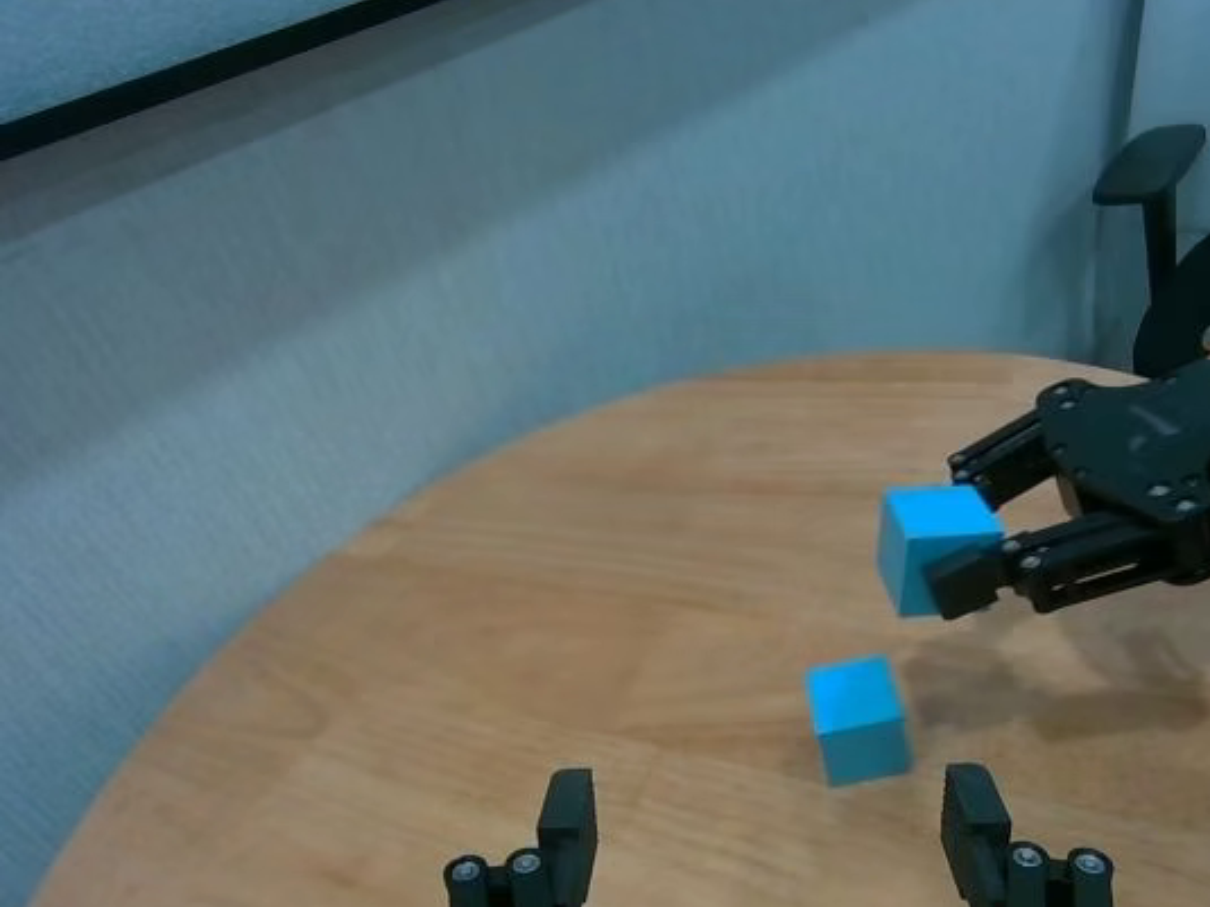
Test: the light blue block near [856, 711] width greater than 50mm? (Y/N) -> N.
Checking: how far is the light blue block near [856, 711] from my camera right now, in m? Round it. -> About 0.30m.
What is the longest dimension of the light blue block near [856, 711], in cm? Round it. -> About 4cm.
